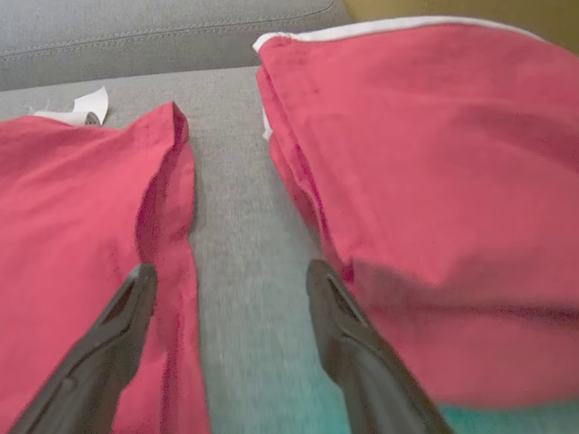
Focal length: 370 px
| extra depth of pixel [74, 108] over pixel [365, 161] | 8.4 centimeters. |
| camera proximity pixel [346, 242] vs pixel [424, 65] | Pixel [346, 242]. |
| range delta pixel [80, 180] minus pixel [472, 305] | 4.4 centimeters. |
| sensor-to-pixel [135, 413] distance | 9.3 centimeters. |
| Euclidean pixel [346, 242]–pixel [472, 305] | 3.8 centimeters. |
